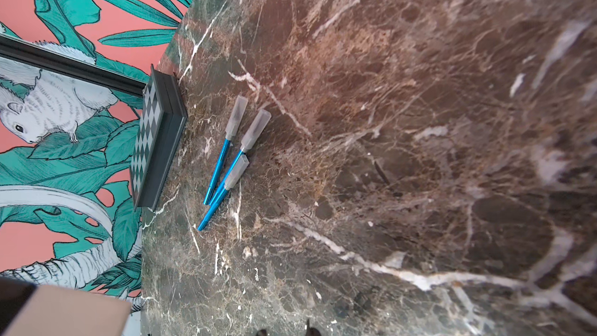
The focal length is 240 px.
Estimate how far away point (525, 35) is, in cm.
10.1
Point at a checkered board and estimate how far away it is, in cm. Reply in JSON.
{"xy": [164, 112], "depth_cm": 37.5}
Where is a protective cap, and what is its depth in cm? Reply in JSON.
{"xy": [263, 116], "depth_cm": 22.6}
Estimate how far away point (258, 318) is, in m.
0.23
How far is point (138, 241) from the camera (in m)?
0.65
